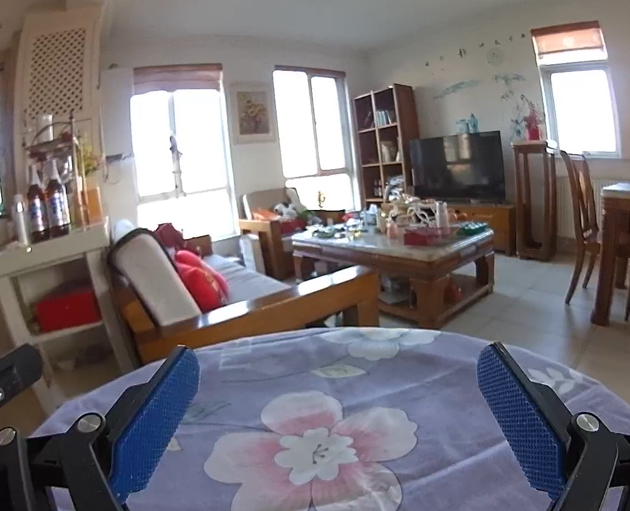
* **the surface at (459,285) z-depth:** 2.09 meters
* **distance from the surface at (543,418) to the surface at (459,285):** 2.22 meters
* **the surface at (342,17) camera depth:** 3.14 meters
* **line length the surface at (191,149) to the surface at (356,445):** 3.50 meters
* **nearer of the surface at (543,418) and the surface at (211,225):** The surface at (543,418)
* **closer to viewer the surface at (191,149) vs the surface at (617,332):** The surface at (617,332)
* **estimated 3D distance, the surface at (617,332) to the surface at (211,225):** 3.53 meters
